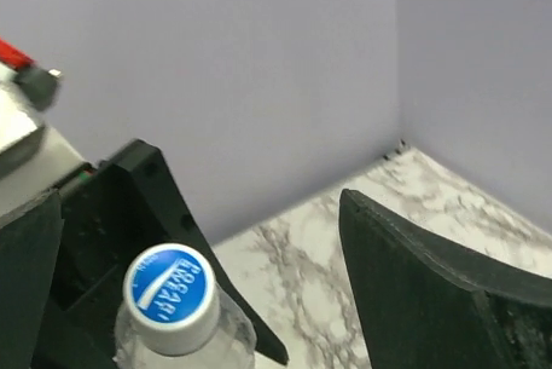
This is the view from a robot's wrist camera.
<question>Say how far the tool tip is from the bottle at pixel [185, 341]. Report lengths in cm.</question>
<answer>4.6 centimetres</answer>
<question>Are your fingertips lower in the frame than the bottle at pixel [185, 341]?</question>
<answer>no</answer>
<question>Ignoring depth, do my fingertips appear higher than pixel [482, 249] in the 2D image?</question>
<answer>yes</answer>
